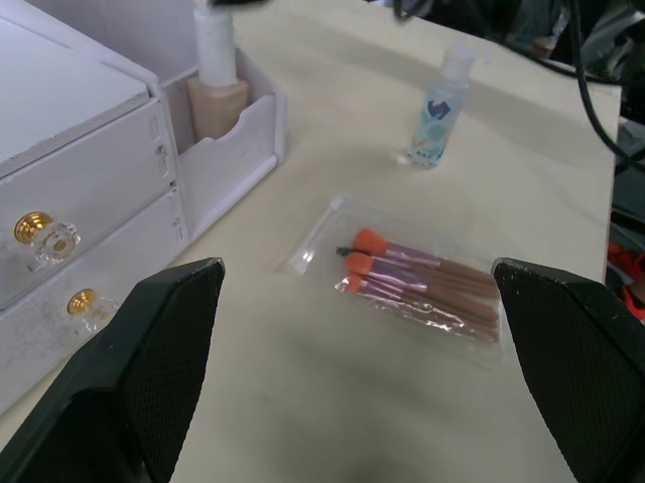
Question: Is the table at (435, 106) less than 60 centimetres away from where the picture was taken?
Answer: yes

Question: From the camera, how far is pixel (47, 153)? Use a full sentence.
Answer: The camera depth at pixel (47, 153) is 15.5 centimetres.

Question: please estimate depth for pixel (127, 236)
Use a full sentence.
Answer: The camera is separated from pixel (127, 236) by 21.1 centimetres.

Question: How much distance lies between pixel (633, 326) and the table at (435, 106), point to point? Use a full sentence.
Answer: The straight-line distance between pixel (633, 326) and the table at (435, 106) is 29.0 centimetres.

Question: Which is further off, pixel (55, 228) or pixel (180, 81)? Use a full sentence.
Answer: Of pixel (55, 228) and pixel (180, 81), the camera is farther from pixel (180, 81).

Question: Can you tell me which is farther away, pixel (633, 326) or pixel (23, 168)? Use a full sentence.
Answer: Depth comparison of pixel (633, 326) and pixel (23, 168): the farther is pixel (23, 168).

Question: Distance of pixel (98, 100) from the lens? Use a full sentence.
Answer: The depth of pixel (98, 100) is 17.5 centimetres.

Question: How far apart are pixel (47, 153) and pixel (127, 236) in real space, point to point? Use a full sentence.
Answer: As the crow flies, pixel (47, 153) to pixel (127, 236) is 6.5 centimetres.

